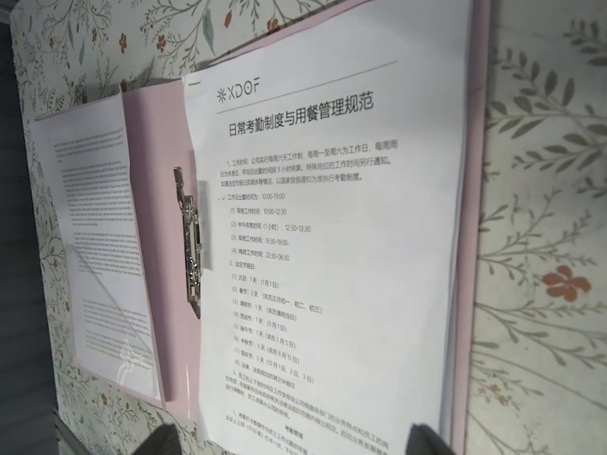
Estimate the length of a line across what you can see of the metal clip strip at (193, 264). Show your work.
Physical span ≈ 10.5 cm
Opposite edges: (186, 195), (199, 317)
Apparent span = √((199 - 186)² + (317 - 195)²) = 123 px
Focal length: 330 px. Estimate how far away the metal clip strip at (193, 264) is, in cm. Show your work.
Distance from the camera = focal length · physical span / apparent span = 330 · 10.5 / 123 = 28.2 cm
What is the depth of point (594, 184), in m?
0.129
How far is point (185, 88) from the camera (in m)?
0.267
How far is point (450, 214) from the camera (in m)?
0.162
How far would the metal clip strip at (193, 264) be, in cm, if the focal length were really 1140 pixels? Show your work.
Distance from the camera = focal length · physical span / apparent span = 1140 · 10.5 / 123 = 97.3 cm
